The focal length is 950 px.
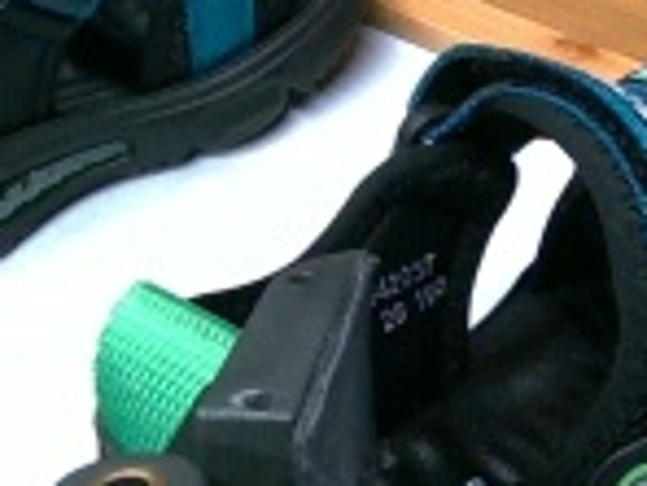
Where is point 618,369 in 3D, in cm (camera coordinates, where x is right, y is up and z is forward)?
(3.6, -1.5, 11.1)

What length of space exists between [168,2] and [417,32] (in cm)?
8.2

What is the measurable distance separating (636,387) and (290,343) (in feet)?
0.16

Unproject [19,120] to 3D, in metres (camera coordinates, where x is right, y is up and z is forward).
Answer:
(-0.076, 0.031, 0.256)

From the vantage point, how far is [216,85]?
10.67 inches

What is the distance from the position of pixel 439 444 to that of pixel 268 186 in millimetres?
149

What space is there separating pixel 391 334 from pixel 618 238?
3.8cm

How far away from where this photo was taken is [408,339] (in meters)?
0.14

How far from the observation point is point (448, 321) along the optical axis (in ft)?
0.48

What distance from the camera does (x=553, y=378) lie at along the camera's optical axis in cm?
14.0

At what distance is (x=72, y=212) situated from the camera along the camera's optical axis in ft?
0.91

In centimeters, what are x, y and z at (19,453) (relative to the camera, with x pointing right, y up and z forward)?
(-6.5, -4.6, 21.9)

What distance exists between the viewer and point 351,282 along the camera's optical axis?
92 mm

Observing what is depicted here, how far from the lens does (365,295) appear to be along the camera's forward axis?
9.2cm

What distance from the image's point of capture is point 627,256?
0.373ft

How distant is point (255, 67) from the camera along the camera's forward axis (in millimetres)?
273
